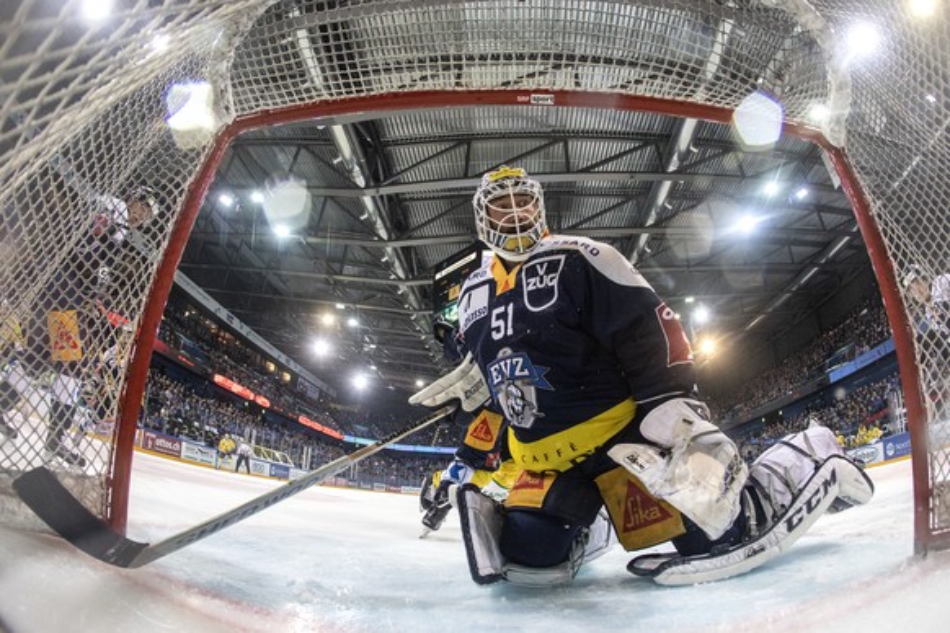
Report the depth value at the black hockey stick at (137, 552). Round it. 1.4 metres
Camera-to-white goalie helmet range? Round it. 1.8 metres
Camera distance of point (567, 35)? Round it. 2.0 metres
Between the white goalie helmet at (510, 212) and the black hockey stick at (137, 552), what's the distance? Round it. 1.2 metres
How far into the scene is point (312, 33), counting from the camera? Round it. 2.0 metres
Point (116, 374) is how far from the camera? Round it. 1.8 metres
